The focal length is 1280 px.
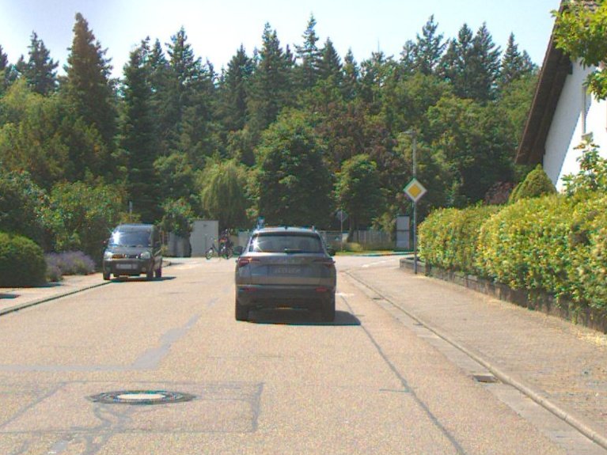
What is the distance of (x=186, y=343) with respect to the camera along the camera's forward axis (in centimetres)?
1734

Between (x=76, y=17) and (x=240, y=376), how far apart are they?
5617cm

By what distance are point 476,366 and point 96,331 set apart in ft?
22.1

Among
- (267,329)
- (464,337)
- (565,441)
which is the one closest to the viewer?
(565,441)

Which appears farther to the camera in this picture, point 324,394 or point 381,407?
point 324,394

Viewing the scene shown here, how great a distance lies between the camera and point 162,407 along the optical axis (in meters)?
10.8

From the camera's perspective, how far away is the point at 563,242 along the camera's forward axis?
66.6 ft

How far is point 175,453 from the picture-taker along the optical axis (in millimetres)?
8642

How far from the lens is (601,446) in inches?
370

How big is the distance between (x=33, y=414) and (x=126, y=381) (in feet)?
7.57

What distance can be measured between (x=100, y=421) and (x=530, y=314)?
1379 cm

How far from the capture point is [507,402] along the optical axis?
1185 cm

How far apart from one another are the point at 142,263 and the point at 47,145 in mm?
22155

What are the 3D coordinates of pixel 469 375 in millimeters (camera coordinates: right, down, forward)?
(1843, 1563, 14170)

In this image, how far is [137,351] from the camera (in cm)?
1604

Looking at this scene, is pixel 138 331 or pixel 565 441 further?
pixel 138 331

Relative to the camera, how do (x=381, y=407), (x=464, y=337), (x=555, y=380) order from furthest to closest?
1. (x=464, y=337)
2. (x=555, y=380)
3. (x=381, y=407)

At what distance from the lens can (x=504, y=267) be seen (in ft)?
84.4

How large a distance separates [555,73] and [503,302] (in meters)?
14.0

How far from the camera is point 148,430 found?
382 inches

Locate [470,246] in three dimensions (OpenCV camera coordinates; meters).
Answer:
(4.02, 0.44, 30.84)

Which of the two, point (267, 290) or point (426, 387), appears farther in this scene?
point (267, 290)

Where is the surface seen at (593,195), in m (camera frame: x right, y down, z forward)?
(4.86, -0.52, 21.47)
